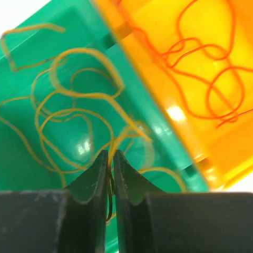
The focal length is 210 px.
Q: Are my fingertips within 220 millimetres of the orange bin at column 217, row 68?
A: yep
